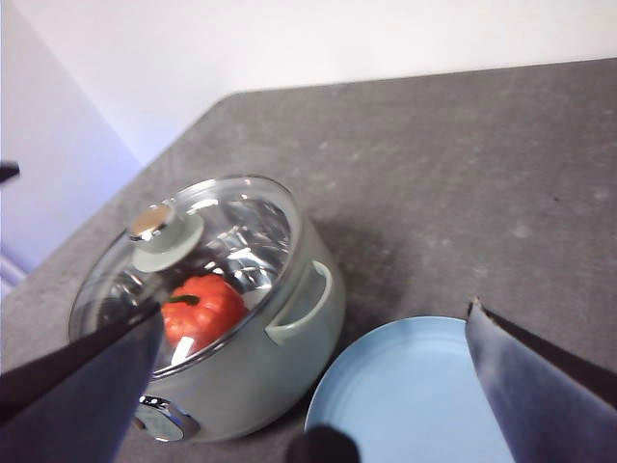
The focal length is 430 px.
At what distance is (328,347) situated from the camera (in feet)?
1.290

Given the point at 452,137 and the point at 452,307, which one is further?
the point at 452,137

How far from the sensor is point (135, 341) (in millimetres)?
108

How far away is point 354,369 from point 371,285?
4.07 inches

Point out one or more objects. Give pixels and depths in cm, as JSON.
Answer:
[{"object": "steamer", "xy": [271, 377], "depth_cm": 35.5}, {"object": "blue plate", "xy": [415, 395], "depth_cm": 37.2}]

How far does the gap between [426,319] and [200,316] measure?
0.206 meters

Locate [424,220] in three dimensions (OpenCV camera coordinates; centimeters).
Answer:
(12.7, -1.2, 50.9)

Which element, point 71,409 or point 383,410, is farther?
point 383,410

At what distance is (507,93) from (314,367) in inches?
18.76

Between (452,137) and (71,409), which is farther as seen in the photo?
(452,137)

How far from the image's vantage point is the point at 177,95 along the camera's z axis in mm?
1147

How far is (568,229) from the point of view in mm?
429

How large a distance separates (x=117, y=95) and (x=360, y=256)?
1108 mm

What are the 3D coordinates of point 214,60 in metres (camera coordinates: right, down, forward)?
(-0.230, -0.384, 0.985)

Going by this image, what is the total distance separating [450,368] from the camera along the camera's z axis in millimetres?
374

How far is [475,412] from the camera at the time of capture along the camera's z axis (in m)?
0.344

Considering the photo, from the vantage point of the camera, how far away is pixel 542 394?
0.095 metres

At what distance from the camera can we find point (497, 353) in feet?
0.366
